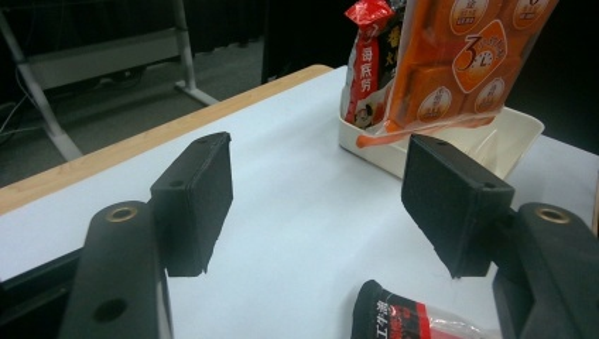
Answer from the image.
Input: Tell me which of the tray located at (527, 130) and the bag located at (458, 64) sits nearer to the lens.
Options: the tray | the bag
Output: the bag
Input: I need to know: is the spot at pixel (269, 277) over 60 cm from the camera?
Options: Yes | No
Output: No
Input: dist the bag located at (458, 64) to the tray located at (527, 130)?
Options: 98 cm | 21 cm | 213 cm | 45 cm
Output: 21 cm
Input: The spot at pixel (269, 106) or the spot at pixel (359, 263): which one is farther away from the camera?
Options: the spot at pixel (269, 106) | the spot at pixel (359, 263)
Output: the spot at pixel (269, 106)
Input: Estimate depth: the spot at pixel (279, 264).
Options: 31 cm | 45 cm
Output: 31 cm
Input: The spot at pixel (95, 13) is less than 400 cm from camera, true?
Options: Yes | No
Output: Yes
